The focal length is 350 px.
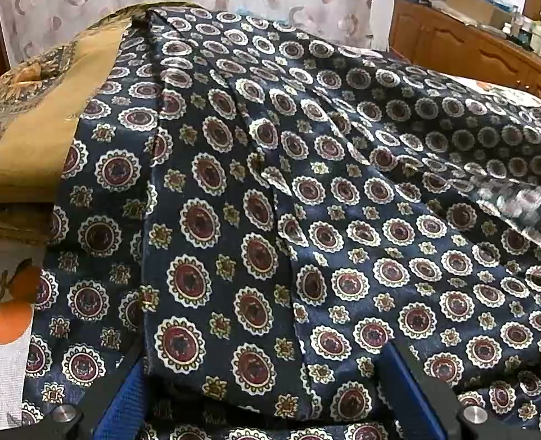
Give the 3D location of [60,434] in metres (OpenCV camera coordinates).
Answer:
(-0.048, 0.047, 0.057)

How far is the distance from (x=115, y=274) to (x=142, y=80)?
0.277 feet

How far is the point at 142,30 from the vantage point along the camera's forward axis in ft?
0.60

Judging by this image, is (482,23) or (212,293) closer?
(212,293)

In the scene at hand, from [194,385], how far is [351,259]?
77 millimetres

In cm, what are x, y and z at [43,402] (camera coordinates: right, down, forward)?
(-7.7, 5.8, 8.5)

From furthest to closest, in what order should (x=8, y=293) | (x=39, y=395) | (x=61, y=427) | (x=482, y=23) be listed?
(x=482, y=23), (x=8, y=293), (x=39, y=395), (x=61, y=427)

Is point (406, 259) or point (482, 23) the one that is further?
point (482, 23)

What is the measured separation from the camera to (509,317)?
0.385 ft

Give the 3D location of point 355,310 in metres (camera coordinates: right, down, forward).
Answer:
(0.031, 0.032, 0.119)

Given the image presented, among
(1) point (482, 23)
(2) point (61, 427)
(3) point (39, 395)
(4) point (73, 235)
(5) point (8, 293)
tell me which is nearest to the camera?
(2) point (61, 427)

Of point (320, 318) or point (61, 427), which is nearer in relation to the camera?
point (61, 427)

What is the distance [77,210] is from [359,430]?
12.1 centimetres

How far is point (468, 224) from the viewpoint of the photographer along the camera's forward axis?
0.16 m

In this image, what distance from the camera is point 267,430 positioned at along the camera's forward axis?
0.09 meters

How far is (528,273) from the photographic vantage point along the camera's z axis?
0.452ft

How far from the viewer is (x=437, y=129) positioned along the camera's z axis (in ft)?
0.62

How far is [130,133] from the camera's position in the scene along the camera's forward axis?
11.5 cm

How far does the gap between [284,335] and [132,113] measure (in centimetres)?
9.8

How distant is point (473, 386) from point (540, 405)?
0.115ft

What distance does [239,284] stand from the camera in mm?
110

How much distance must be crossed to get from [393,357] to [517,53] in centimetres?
174.8

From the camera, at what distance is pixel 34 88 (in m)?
0.20
